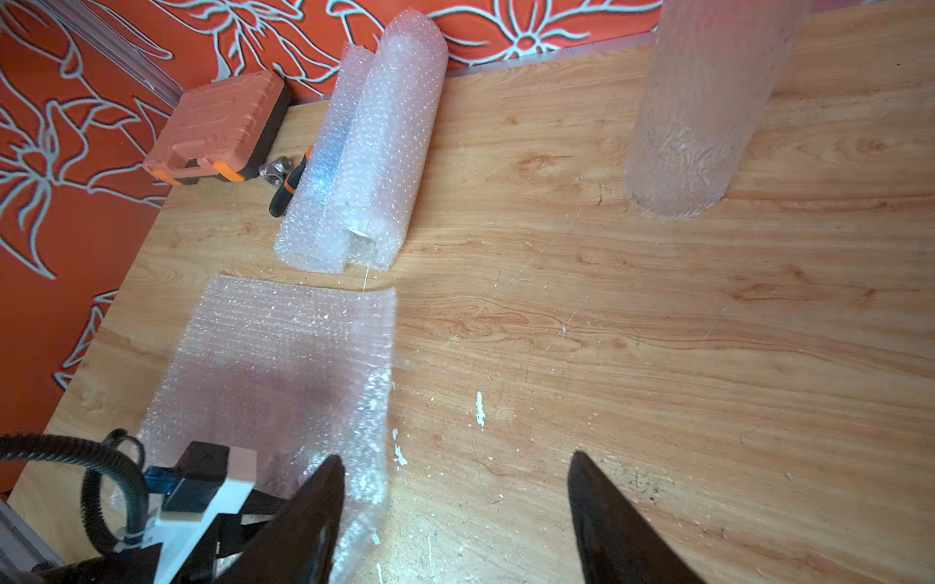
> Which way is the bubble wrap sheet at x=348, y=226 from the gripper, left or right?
For the bubble wrap sheet at x=348, y=226, it's left.
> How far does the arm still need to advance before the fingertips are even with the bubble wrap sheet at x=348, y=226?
271 millimetres in the pointing direction.
